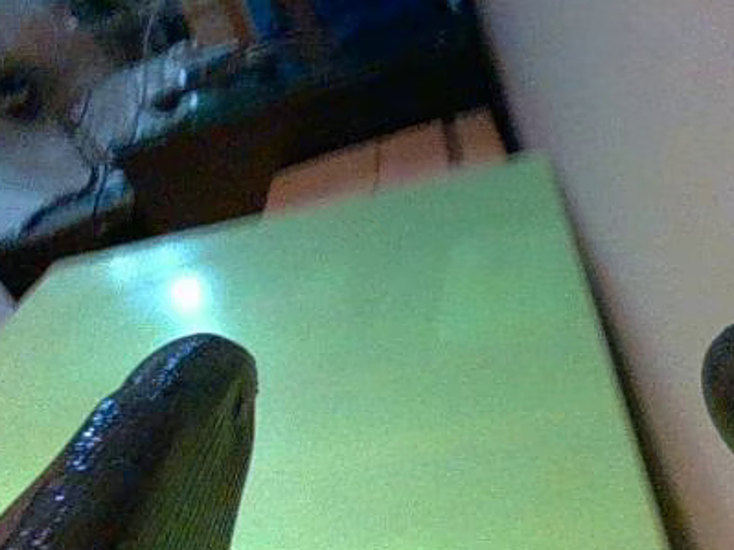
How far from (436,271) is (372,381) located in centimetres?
9.7

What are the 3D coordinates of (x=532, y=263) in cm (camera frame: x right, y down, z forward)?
(9.5, -0.6, 41.5)

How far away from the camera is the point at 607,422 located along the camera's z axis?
0.301m

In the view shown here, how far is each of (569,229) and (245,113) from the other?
598 mm

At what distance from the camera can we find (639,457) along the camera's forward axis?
0.924 feet

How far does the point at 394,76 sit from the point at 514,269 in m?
0.556

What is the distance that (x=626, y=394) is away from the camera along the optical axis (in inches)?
13.64

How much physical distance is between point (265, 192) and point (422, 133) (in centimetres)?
23.5

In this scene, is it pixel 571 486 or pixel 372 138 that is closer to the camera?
pixel 571 486

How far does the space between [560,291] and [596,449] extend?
0.114m

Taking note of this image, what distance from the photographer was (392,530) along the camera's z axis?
29.3cm

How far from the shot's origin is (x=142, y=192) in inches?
39.49

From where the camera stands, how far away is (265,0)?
3.818 feet

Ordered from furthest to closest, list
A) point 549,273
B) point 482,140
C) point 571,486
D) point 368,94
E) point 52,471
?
1. point 368,94
2. point 482,140
3. point 549,273
4. point 571,486
5. point 52,471

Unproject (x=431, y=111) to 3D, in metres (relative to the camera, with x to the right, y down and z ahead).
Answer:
(0.083, -0.204, 0.931)

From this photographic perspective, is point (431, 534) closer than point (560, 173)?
Yes

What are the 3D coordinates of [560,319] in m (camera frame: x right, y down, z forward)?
(0.098, 0.022, 0.367)

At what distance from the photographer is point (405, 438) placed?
0.335 metres

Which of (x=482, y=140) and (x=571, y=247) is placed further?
(x=482, y=140)

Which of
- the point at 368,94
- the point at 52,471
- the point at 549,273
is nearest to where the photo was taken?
the point at 52,471

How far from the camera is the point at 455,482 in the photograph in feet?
0.993

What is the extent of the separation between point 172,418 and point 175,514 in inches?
0.40

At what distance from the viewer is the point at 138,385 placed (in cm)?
8.4
